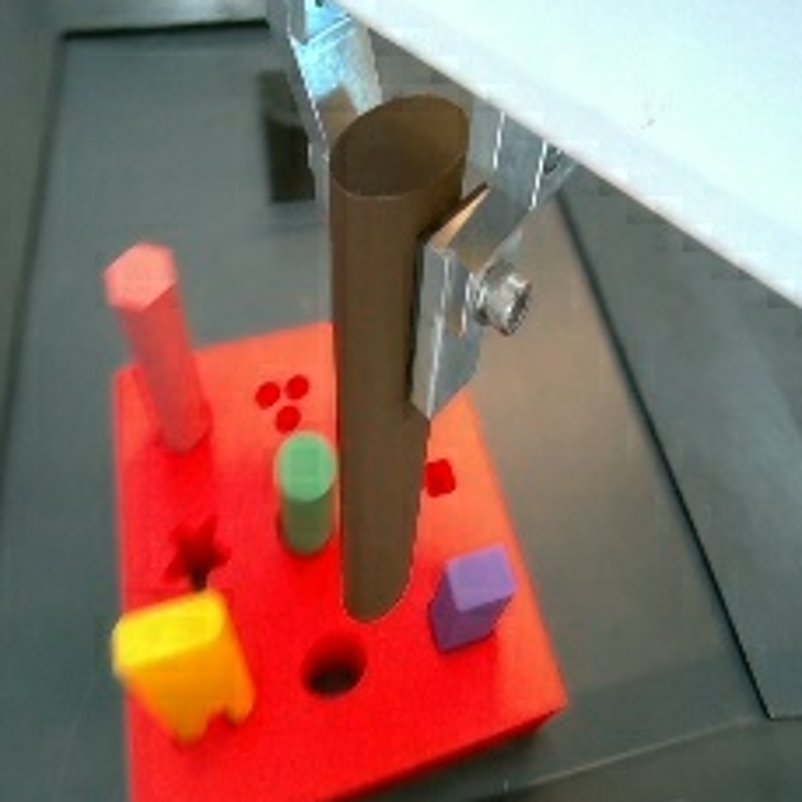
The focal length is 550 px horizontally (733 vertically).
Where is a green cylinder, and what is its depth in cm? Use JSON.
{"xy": [306, 464], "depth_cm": 29.1}
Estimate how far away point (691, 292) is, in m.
0.437
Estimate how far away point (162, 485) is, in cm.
33.6
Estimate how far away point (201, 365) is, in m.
0.374
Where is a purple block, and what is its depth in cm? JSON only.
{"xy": [474, 590], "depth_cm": 26.9}
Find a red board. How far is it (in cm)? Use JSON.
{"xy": [211, 513], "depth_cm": 33.1}
